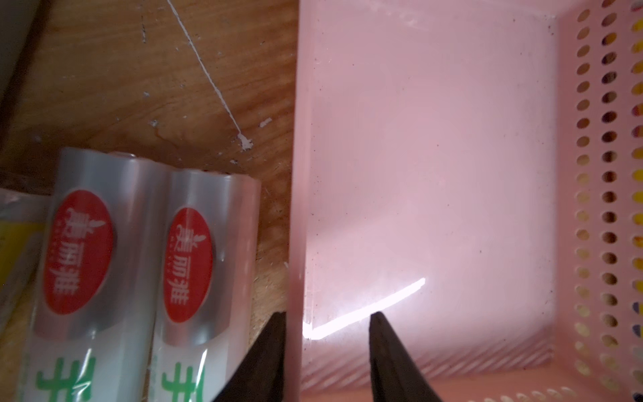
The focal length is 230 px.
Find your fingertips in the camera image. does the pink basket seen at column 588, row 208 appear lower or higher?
Higher.
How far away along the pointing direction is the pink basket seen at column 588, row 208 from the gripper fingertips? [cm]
About 9.5 cm.
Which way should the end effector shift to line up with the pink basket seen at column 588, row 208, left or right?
Right.
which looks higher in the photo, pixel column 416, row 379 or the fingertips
The fingertips.
